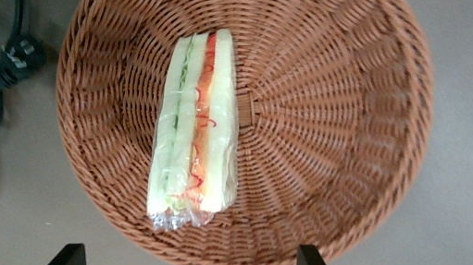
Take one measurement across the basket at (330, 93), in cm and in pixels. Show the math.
Actual size ≈ 29.0 cm
Opposite edges: (56, 95), (431, 95)
Size in the image = 431 - 56 = 375 px
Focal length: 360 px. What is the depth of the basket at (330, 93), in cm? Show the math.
Distance from the camera = focal length × actual size / size in the image = 360 × 29.0 / 375 = 27.8 cm
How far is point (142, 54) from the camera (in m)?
0.316
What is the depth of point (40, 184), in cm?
37.7
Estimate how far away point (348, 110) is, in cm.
31.0
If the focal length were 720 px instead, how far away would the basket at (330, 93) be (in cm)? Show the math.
Distance from the camera = focal length × actual size / size in the image = 720 × 29.0 / 375 = 55.7 cm
